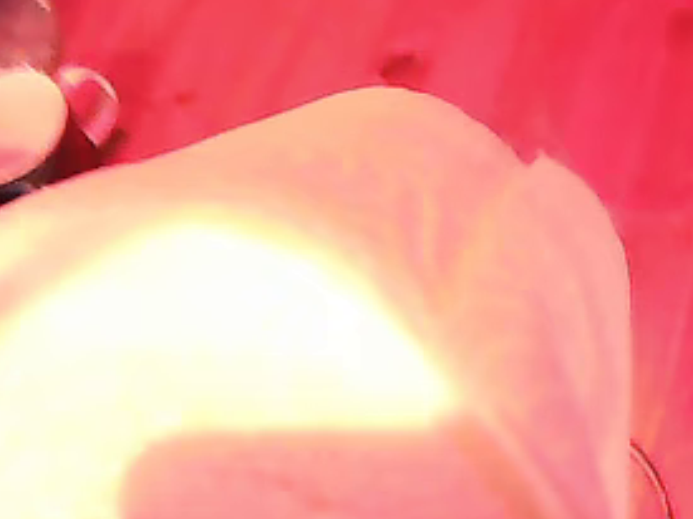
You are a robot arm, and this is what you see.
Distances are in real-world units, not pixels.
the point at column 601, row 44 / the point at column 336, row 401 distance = 65.2cm
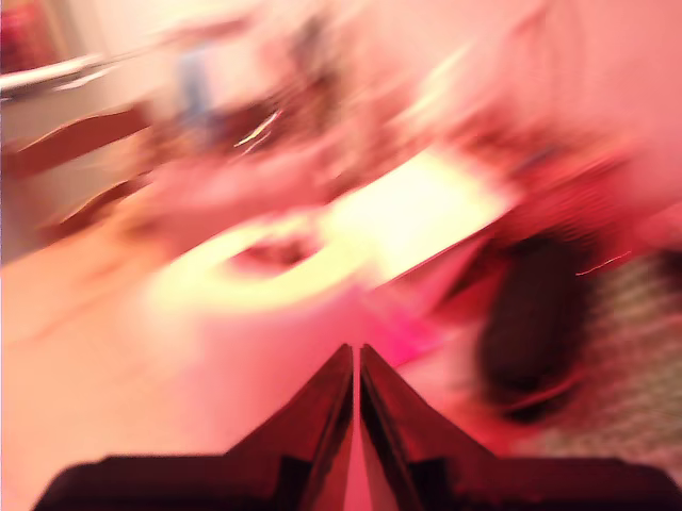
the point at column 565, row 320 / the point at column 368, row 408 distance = 35.2cm
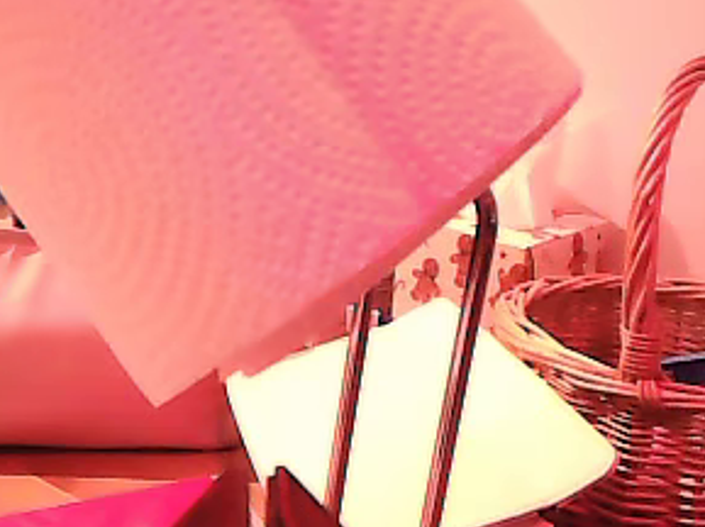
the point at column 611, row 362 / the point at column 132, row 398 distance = 29.0cm
